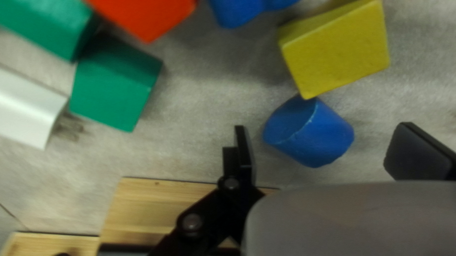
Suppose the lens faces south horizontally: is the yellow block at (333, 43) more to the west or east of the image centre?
west
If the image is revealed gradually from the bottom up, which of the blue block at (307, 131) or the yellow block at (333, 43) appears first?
the blue block
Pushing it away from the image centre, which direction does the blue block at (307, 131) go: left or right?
right
